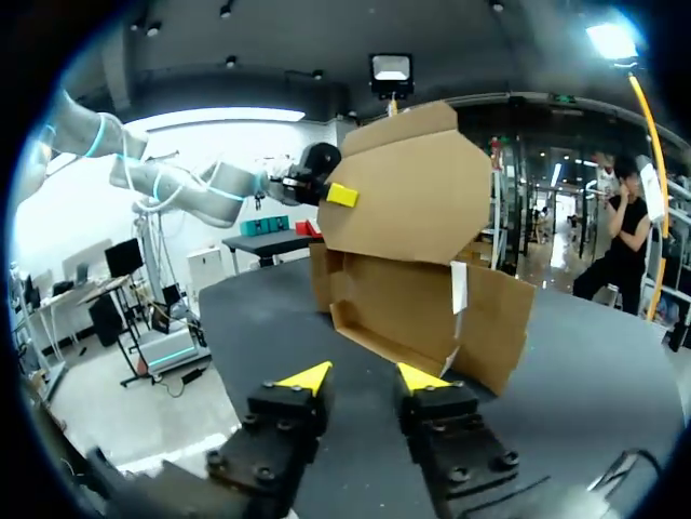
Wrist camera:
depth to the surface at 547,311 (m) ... 0.363
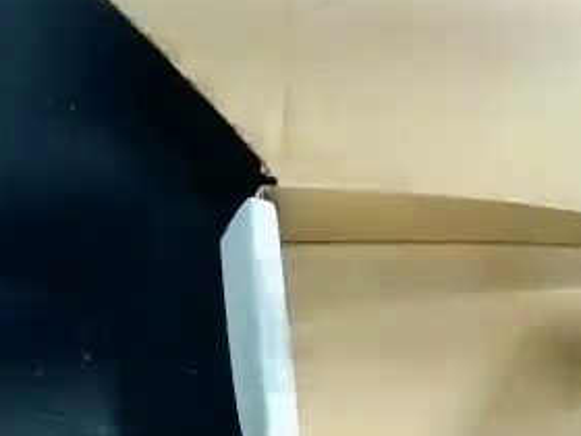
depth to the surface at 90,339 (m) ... 0.099
